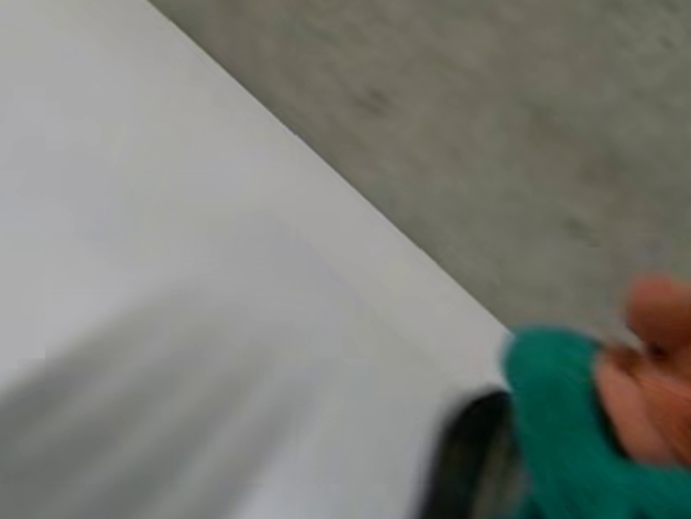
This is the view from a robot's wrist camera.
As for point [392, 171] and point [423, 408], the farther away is point [392, 171].
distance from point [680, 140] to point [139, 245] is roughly 449 millimetres
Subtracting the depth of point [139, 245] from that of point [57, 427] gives -118 millimetres.
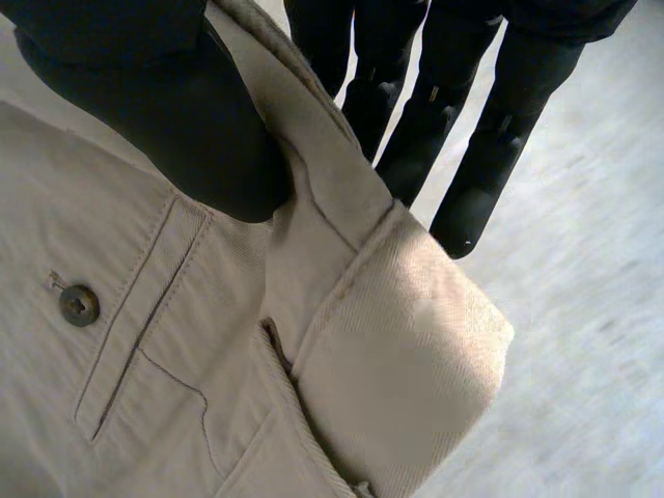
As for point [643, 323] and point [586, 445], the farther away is point [643, 323].
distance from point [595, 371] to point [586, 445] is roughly 105 millimetres
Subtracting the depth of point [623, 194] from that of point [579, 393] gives -170 millimetres.
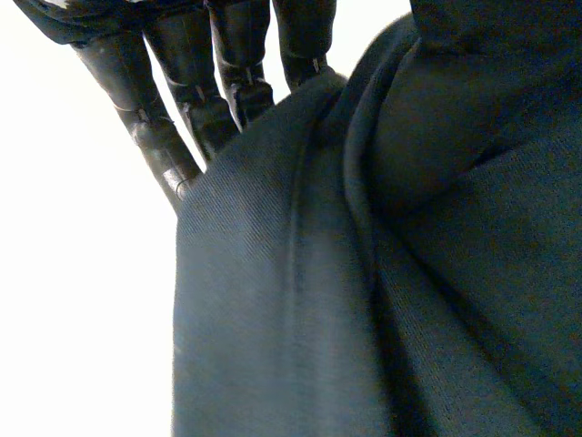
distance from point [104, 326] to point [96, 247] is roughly 111 millimetres
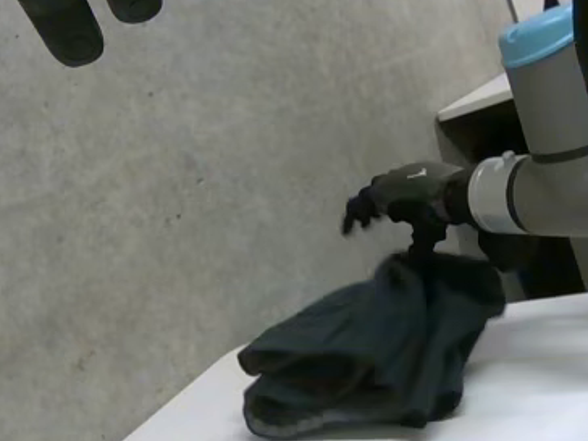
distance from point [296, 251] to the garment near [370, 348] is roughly 580 millimetres
